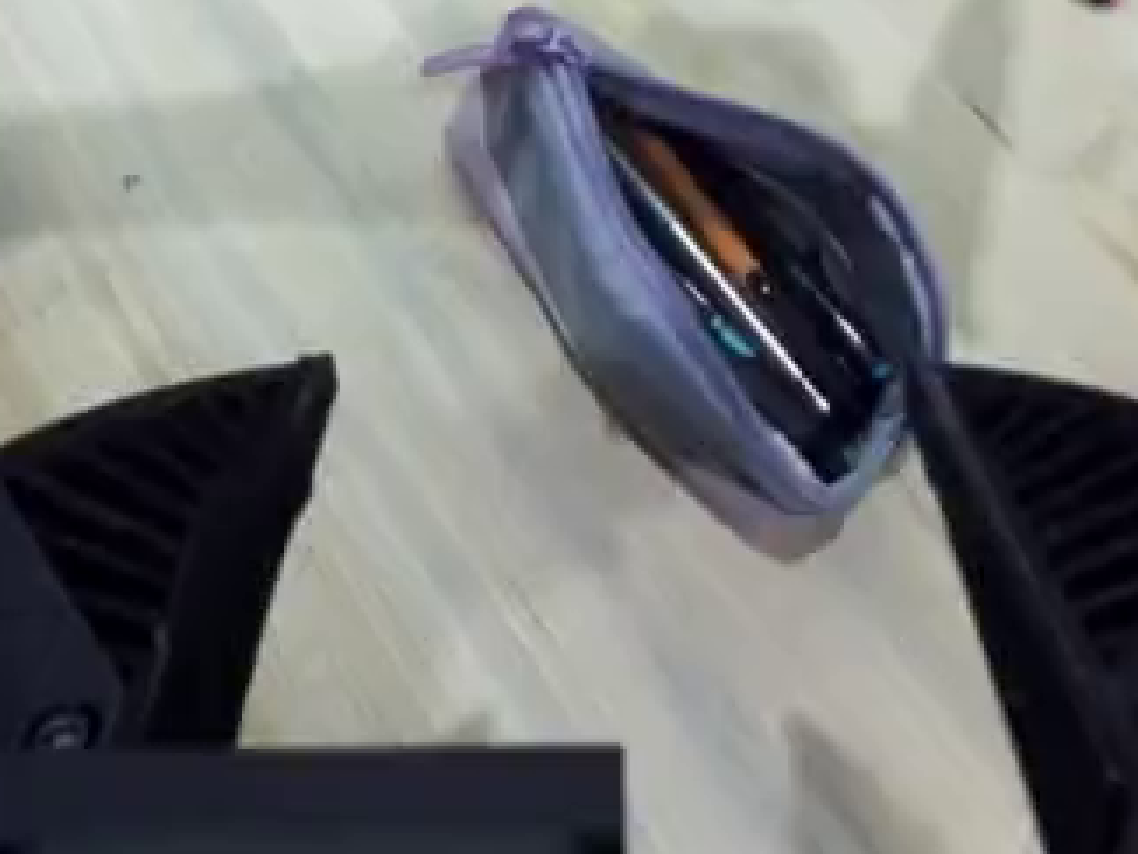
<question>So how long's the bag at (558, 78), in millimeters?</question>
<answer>208 mm</answer>
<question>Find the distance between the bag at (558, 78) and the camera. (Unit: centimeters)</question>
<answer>45.1 cm</answer>
